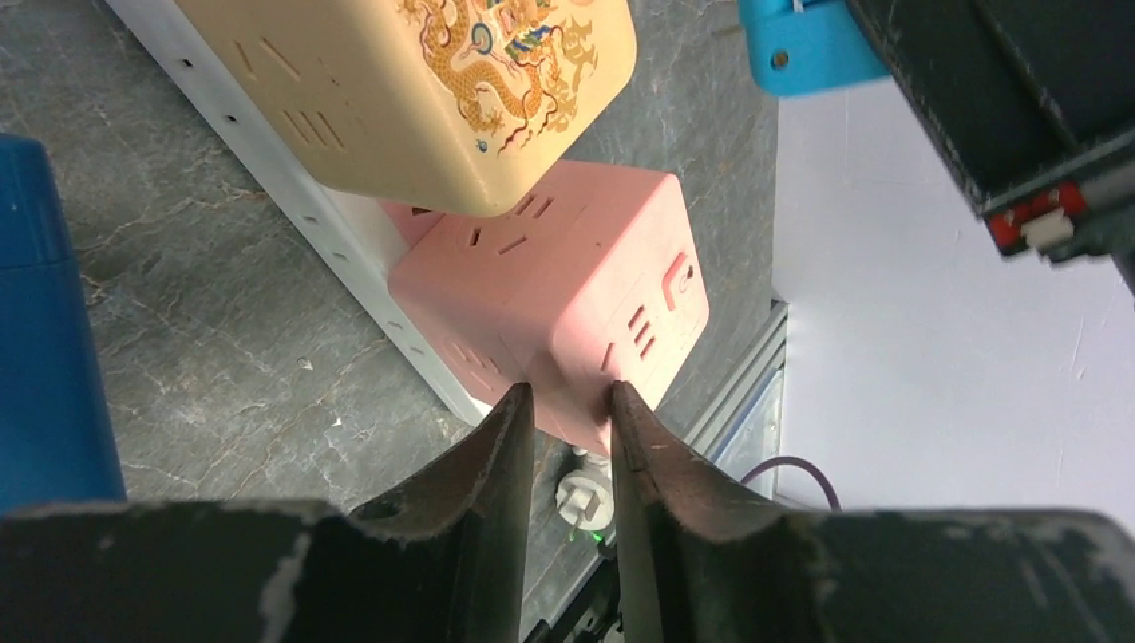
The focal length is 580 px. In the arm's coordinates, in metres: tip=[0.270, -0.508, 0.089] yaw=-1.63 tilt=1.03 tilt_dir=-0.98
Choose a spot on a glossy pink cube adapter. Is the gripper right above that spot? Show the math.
Glossy pink cube adapter: pixel (549, 294)
Where the gripper would land: (482, 366)
Offset right in the picture: about -0.010 m (as if seen from straight overhead; perspective puts the point's pixel right of the landing spot)
Offset up in the picture: about 0.030 m
Picture right, in the arm's axes = (cos(yaw), sin(yaw)) = (cos(-1.63), sin(-1.63)) = (-0.059, -0.998)
Picture up, in the arm's axes = (-sin(yaw), cos(yaw)) = (0.998, -0.059)
Move = offset right * picture right + offset up * picture up = -0.010 * (-0.059, -0.998) + 0.030 * (0.998, -0.059) = (0.031, 0.008) m
Target = tip + move = (0.270, -0.508) + (0.031, 0.008) = (0.301, -0.500) m
Length of the move = sqrt(0.031^2 + 0.008^2) = 0.032 m
Lined up (within 0.02 m)? 0.032 >= 0.02, so no
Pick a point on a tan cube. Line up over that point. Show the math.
Tan cube: pixel (427, 99)
Where the gripper would land: (482, 366)
Offset right in the picture: about -0.048 m
Offset up in the picture: about 0.070 m
Picture right, in the arm's axes = (cos(yaw), sin(yaw)) = (cos(-1.63), sin(-1.63)) = (-0.059, -0.998)
Picture up, in the arm's axes = (-sin(yaw), cos(yaw)) = (0.998, -0.059)
Move = offset right * picture right + offset up * picture up = -0.048 * (-0.059, -0.998) + 0.070 * (0.998, -0.059) = (0.073, 0.044) m
Target = tip + move = (0.270, -0.508) + (0.073, 0.044) = (0.343, -0.464) m
Length of the move = sqrt(0.073^2 + 0.044^2) = 0.085 m
Lined up before the move (within 0.02 m)? 0.085 >= 0.02, so no
